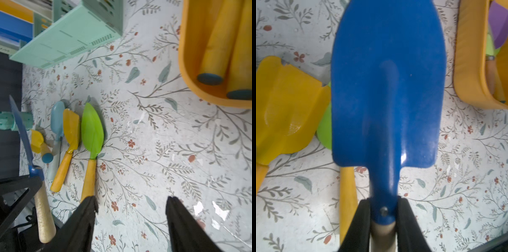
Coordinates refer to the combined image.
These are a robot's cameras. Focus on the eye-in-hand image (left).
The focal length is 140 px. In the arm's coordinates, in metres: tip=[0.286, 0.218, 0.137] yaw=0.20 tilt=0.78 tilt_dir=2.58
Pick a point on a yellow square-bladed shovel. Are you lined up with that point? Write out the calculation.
Yellow square-bladed shovel: at (71, 128)
Where the gripper would land if it went straight down: (186, 166)
Offset right in the image ≈ -0.246 m
Offset up in the image ≈ 0.047 m
Image right, in the arm's axes = (cos(yaw), sin(yaw)) = (cos(0.20), sin(0.20)) = (0.980, 0.199)
Image up, in the arm's axes = (-sin(yaw), cos(yaw)) = (-0.199, 0.980)
Move = offset right × image right + offset up × image up = -0.246 × (0.980, 0.199) + 0.047 × (-0.199, 0.980) = (-0.250, -0.003) m
New position = tip + move = (0.286, 0.218) + (-0.250, -0.003) = (0.036, 0.215) m
Length of the move = √((-0.250)² + (-0.003)²) = 0.250 m
Lined up (within 0.02 m)? 0.250 ≥ 0.02, so no
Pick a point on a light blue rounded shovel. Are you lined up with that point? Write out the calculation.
Light blue rounded shovel: at (57, 118)
Where the gripper would land if it went straight down: (186, 166)
Offset right in the image ≈ -0.331 m
Offset up in the image ≈ 0.072 m
Image right, in the arm's axes = (cos(yaw), sin(yaw)) = (cos(0.20), sin(0.20)) = (0.980, 0.199)
Image up, in the arm's axes = (-sin(yaw), cos(yaw)) = (-0.199, 0.980)
Move = offset right × image right + offset up × image up = -0.331 × (0.980, 0.199) + 0.072 × (-0.199, 0.980) = (-0.339, 0.005) m
New position = tip + move = (0.286, 0.218) + (-0.339, 0.005) = (-0.053, 0.223) m
Length of the move = √((-0.339)² + 0.005²) = 0.339 m
Lined up (within 0.02 m)? 0.339 ≥ 0.02, so no
